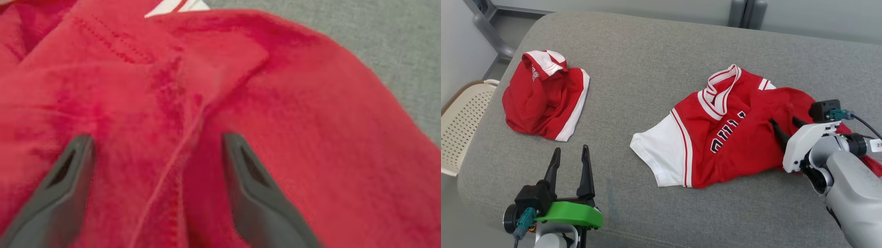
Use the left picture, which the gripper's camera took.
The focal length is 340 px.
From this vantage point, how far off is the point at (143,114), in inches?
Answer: 4.3
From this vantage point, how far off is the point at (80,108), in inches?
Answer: 4.2
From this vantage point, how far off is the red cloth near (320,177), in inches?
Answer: 5.0
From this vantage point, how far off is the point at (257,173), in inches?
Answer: 3.8
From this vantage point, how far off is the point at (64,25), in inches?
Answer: 5.0
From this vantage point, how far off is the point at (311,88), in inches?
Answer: 5.5
